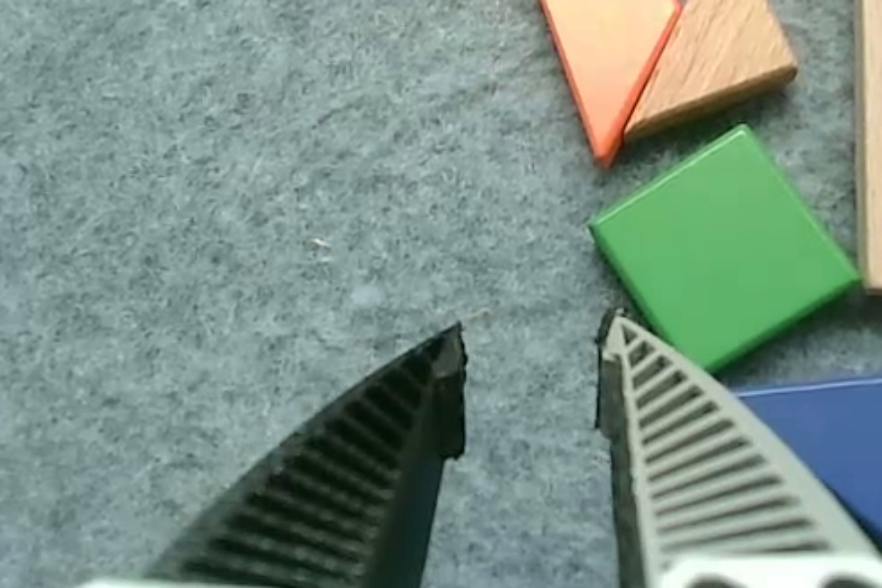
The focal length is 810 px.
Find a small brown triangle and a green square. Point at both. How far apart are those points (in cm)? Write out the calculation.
Small brown triangle: pixel (716, 43), depth: about 15.4 cm
Green square: pixel (725, 248), depth: about 14.6 cm
Difference in the image plane: about 3.9 cm
Depth difference = 15.4 - 14.6 = 0.8 cm
Total distance = sqrt(difference in the image plane^2 + depth difference^2) = sqrt(3.9^2 + 0.8^2) = 4.0 cm
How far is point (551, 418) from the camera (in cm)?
15.5
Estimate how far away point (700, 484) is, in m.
0.086
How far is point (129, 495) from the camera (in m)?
0.171
